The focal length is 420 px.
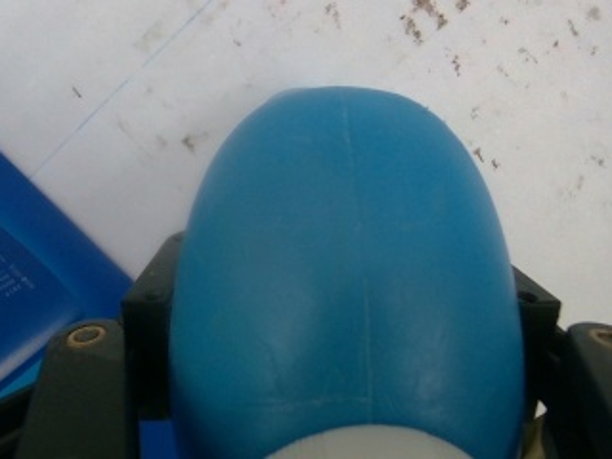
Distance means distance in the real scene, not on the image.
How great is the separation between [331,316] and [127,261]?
0.185 m

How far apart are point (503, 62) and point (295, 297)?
0.187m

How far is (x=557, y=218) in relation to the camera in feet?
0.744

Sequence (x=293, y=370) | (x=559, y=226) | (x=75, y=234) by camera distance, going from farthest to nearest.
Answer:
1. (x=559, y=226)
2. (x=75, y=234)
3. (x=293, y=370)

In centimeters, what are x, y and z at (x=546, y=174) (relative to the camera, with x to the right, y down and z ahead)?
(12.2, -2.8, 21.9)

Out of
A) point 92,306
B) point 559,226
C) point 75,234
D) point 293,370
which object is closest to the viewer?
point 293,370

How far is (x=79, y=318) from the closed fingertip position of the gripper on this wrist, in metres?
0.118

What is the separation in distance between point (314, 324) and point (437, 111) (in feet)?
0.559

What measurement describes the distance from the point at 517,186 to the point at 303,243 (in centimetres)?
18.7

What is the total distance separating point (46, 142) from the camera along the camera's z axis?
20.0 cm

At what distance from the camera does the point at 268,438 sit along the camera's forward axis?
0.196ft

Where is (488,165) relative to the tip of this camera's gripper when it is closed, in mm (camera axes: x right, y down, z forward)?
(90, -40, 102)

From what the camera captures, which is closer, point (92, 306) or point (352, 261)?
point (352, 261)

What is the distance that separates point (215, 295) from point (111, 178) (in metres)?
0.166

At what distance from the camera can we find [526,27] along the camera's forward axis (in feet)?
0.647

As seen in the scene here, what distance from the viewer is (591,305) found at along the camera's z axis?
0.798ft

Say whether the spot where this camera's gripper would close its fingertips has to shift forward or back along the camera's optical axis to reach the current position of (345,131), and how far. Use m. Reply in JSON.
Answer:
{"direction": "back", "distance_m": 0.033}

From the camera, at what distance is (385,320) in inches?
2.58

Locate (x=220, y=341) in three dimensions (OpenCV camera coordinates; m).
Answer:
(-0.014, 0.018, 0.066)

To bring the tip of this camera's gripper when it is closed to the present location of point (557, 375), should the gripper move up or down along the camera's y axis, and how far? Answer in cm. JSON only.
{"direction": "down", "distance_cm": 1.8}

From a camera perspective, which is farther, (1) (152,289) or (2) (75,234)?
(2) (75,234)

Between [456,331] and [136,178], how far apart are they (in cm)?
18.4

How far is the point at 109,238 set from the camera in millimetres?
216

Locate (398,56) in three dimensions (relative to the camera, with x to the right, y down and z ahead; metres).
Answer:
(0.043, -0.081, 0.198)

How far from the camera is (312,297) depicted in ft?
0.218

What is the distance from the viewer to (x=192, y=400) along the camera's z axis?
0.216 feet

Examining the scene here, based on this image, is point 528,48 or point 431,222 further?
point 528,48
